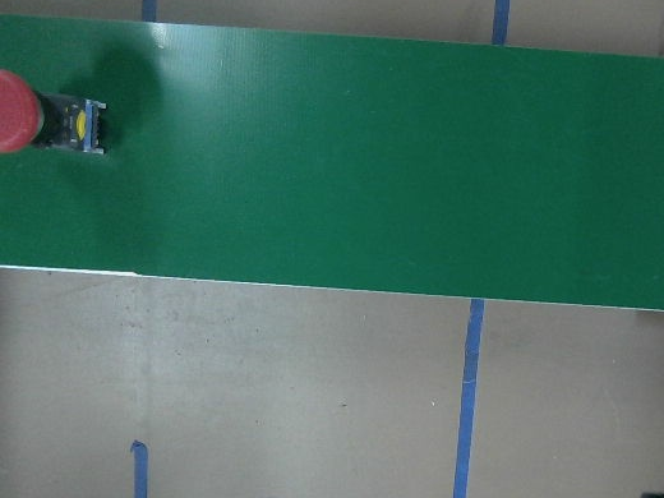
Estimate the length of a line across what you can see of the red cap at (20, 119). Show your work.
Real size ≈ 3.4 cm
Opposite edges: (20, 78), (20, 148)
Size in pixels = 148 − 78 = 70 px
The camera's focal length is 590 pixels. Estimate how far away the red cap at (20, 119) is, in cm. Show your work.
Distance from the camera = focal length × real size ÷ size in pixels = 590 × 3.4 ÷ 70 = 28.7 cm
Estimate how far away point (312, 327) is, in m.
0.43
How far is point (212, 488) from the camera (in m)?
0.45
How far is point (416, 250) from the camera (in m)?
0.35
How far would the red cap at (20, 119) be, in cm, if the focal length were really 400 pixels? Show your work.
Distance from the camera = focal length × real size ÷ size in pixels = 400 × 3.4 ÷ 70 = 19.4 cm
